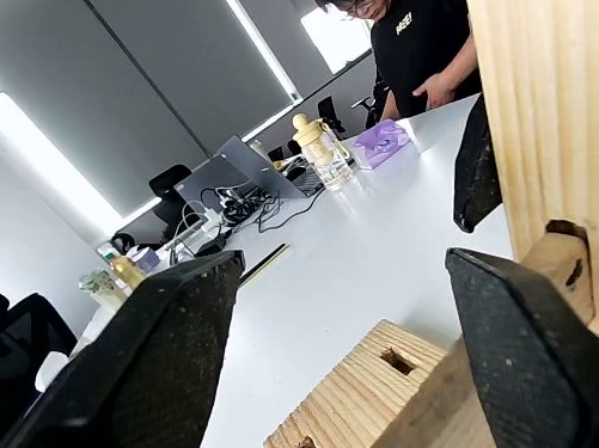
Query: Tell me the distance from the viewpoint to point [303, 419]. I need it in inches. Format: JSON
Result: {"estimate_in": 9.4}
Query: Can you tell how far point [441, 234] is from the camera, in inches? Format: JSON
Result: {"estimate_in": 15.6}
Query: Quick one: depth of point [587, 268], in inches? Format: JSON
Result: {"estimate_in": 3.9}
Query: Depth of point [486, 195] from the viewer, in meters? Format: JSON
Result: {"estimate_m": 0.131}
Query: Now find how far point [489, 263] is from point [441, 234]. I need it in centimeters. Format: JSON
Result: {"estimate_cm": 34.2}
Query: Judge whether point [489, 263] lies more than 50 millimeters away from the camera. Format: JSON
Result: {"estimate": true}
